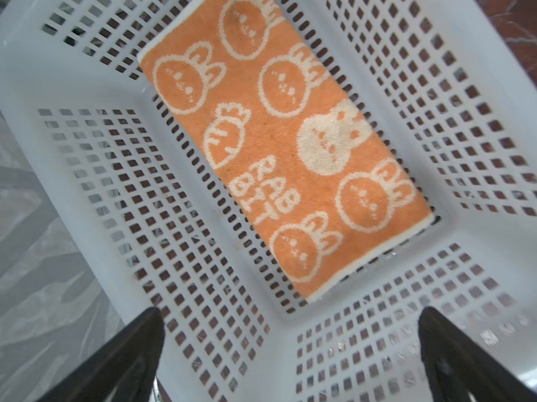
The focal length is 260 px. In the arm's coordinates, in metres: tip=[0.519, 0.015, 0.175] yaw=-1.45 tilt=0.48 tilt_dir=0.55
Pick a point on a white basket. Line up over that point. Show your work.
White basket: at (529, 262)
Spot straight below the gripper: (320, 231)
Offset right in the picture ≈ 0.130 m
Offset up in the picture ≈ 0.000 m
Picture right, in the arm's axes = (cos(yaw), sin(yaw)) = (cos(-1.45), sin(-1.45)) = (0.121, -0.993)
Picture up, in the arm's axes = (-sin(yaw), cos(yaw)) = (0.993, 0.121)
Move = offset right × picture right + offset up × picture up = 0.130 × (0.121, -0.993) + 0.000 × (0.993, 0.121) = (0.016, -0.129) m
Goal = tip + move = (0.519, 0.015) + (0.016, -0.129) = (0.535, -0.114) m
Distance to move = √(0.016² + (-0.129)²) = 0.130 m
Already lined up (within 0.02 m)? 0.130 ≥ 0.02, so no
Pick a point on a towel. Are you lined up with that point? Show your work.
Towel: at (329, 200)
Spot straight below the gripper: (320, 231)
Offset right in the picture ≈ 0.007 m
Offset up in the picture ≈ 0.027 m
Picture right, in the arm's axes = (cos(yaw), sin(yaw)) = (cos(-1.45), sin(-1.45)) = (0.121, -0.993)
Picture up, in the arm's axes = (-sin(yaw), cos(yaw)) = (0.993, 0.121)
Move = offset right × picture right + offset up × picture up = 0.007 × (0.121, -0.993) + 0.027 × (0.993, 0.121) = (0.028, -0.004) m
Goal = tip + move = (0.519, 0.015) + (0.028, -0.004) = (0.547, 0.011) m
Distance to move = √(0.028² + (-0.004)²) = 0.028 m
Lined up (within 0.02 m)? 0.028 ≥ 0.02, so no
